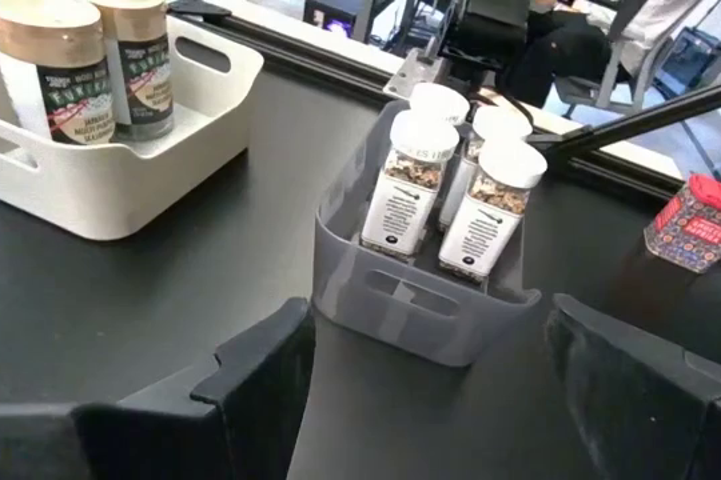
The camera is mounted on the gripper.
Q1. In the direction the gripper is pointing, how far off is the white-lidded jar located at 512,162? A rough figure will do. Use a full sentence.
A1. Along where the gripper points, the separation between its tips and the white-lidded jar located at 512,162 is 20 centimetres.

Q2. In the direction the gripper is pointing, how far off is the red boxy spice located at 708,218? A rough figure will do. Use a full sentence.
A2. Along where the gripper points, the separation between its tips and the red boxy spice located at 708,218 is 31 centimetres.

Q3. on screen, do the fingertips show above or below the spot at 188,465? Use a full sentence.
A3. The fingertips appear above the spot at 188,465 in the image.

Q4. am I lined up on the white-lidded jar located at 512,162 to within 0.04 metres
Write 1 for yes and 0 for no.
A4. 0

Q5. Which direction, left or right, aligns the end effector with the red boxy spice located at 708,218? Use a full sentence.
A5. Horizontally, the red boxy spice located at 708,218 is offset from the gripper to the right.

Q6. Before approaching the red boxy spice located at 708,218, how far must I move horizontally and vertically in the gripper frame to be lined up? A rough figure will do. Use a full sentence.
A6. To center the red boxy spice located at 708,218 on the tool axis, the gripper moves 30 centimetres to the right and 6 centimetres down.

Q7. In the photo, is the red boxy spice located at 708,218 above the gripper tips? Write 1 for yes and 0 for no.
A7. 1.

